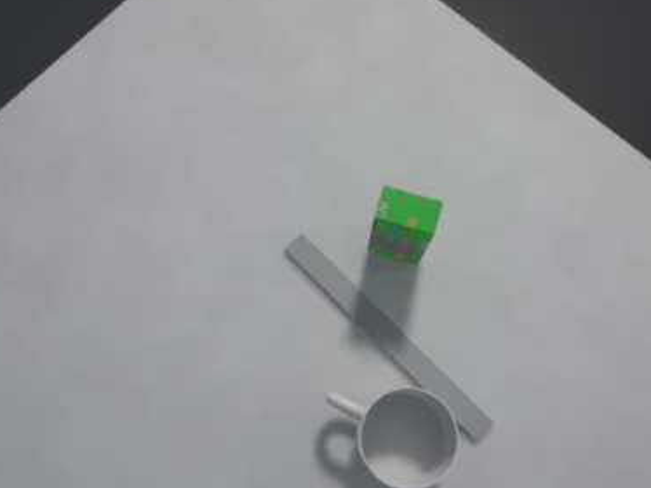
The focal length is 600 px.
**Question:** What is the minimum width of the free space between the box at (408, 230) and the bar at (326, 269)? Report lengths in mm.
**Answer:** 32 mm

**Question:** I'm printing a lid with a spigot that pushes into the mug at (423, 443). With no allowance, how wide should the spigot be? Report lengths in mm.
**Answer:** 74 mm

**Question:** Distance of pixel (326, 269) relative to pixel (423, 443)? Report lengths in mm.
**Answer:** 174 mm

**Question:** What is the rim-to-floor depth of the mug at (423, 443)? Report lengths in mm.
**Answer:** 54 mm

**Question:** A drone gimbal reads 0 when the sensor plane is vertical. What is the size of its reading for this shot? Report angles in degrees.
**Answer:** 73 deg

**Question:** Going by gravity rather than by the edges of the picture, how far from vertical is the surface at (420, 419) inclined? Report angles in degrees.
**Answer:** 90 deg

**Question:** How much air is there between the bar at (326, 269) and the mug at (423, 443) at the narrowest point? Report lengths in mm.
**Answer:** 6 mm

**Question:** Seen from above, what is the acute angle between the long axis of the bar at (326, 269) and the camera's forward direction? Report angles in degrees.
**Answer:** 42 deg

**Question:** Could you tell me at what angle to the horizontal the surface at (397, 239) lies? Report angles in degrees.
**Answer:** 90 deg

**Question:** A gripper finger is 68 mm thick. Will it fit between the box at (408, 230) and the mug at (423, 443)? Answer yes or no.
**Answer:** yes

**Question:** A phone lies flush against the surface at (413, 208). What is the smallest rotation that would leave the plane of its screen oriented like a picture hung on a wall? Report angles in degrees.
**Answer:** 90 deg

